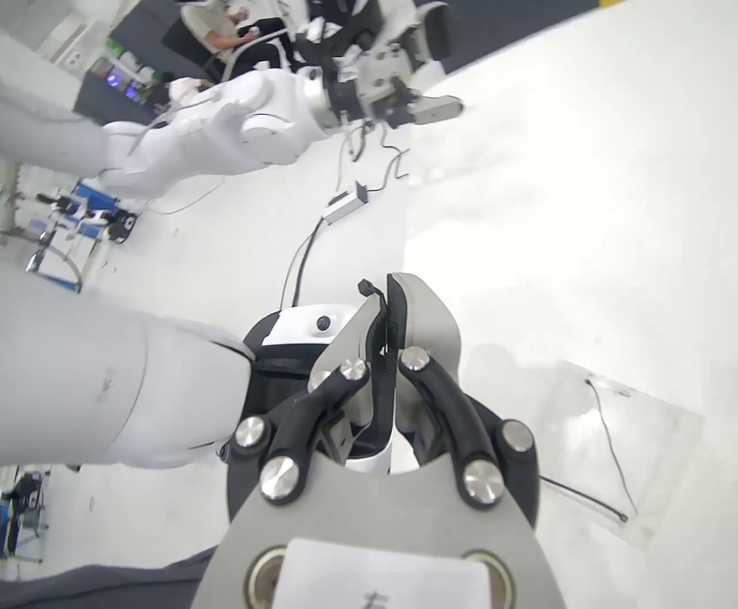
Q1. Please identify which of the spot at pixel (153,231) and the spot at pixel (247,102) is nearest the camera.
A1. The spot at pixel (247,102)

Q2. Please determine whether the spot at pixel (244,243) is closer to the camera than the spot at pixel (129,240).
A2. Yes

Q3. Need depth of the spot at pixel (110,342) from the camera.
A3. Approx. 13.3 inches

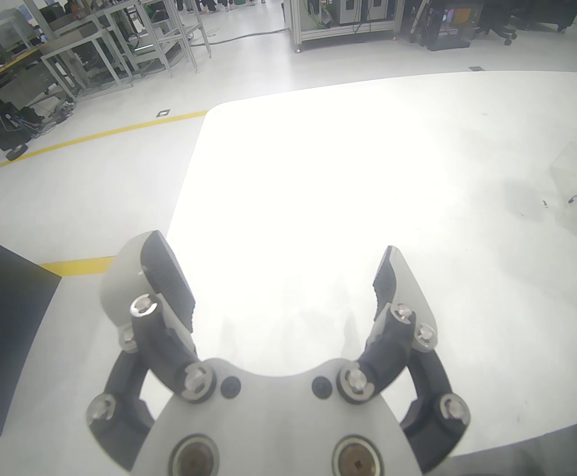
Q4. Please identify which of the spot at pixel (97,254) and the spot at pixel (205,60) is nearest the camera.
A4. The spot at pixel (97,254)

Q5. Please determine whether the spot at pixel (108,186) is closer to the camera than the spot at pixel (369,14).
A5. Yes

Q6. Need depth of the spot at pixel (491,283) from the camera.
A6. Approx. 7.8 inches

